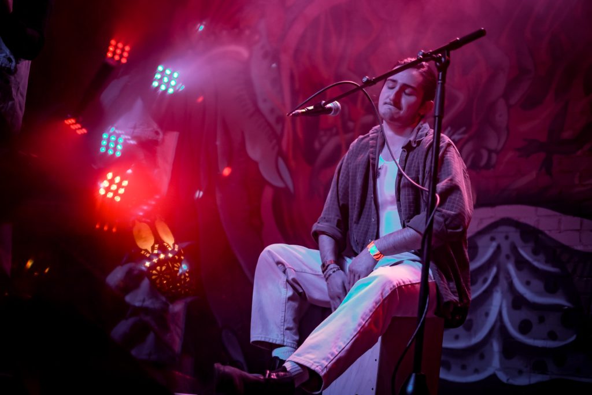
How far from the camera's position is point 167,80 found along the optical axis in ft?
13.0

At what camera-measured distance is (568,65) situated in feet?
9.19

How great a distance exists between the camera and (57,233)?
3334 mm

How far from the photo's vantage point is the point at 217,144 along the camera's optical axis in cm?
384

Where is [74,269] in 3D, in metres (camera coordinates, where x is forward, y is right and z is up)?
(3.34, -1.53, -0.50)

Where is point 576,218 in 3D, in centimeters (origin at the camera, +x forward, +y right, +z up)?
(265, 154, -11)

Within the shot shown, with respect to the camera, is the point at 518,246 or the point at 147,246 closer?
the point at 518,246

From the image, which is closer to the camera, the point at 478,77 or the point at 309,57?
the point at 478,77

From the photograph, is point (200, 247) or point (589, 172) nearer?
point (589, 172)

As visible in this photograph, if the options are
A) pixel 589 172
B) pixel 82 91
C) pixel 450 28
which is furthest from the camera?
pixel 82 91

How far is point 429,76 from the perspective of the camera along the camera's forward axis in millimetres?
2160

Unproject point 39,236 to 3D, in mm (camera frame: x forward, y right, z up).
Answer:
(3260, -1735, -266)

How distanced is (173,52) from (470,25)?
232 centimetres

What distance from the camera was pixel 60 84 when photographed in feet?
12.1

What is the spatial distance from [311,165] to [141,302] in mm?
1558

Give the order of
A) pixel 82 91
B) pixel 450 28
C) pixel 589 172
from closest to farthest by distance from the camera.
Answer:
pixel 589 172
pixel 450 28
pixel 82 91

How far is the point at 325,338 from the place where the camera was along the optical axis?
1526 mm

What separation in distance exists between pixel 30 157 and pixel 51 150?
0.62 feet

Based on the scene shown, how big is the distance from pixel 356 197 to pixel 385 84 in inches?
20.7

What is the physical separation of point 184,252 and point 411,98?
219cm

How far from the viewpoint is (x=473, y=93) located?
307 cm

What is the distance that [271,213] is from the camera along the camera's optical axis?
362 centimetres

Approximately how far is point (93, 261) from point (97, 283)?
0.16 metres
